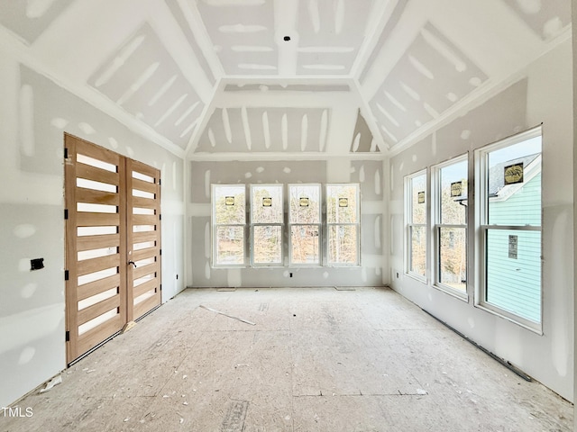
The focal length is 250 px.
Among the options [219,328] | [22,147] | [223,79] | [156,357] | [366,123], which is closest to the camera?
[22,147]

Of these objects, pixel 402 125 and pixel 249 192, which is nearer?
pixel 402 125

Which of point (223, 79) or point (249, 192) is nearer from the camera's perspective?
point (223, 79)

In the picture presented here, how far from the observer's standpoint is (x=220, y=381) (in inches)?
90.4

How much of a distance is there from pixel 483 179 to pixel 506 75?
110cm

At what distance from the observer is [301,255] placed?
5453mm

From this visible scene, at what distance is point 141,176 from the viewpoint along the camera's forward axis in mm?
3818

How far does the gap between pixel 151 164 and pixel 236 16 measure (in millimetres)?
2529

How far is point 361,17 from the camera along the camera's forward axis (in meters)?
3.02

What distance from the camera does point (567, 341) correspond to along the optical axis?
78.2 inches

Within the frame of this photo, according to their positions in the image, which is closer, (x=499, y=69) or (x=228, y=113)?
(x=499, y=69)

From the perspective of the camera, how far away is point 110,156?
315 centimetres

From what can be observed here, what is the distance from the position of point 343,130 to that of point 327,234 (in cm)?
220

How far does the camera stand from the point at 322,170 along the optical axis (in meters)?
5.43

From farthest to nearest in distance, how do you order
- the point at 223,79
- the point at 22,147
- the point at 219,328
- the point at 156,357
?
the point at 223,79 → the point at 219,328 → the point at 156,357 → the point at 22,147

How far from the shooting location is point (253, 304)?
4.32 m

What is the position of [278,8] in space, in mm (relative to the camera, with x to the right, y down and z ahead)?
(-121, -2428, 2873)

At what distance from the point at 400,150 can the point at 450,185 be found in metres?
1.54

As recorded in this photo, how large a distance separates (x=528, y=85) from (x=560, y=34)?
0.41 m

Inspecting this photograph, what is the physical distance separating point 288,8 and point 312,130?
2.26m

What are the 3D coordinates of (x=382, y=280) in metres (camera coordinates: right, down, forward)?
(2.08, 1.42, 5.43)

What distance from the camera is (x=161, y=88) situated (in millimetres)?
3469

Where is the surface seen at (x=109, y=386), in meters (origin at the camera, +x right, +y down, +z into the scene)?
(-1.62, 1.55, 2.23)
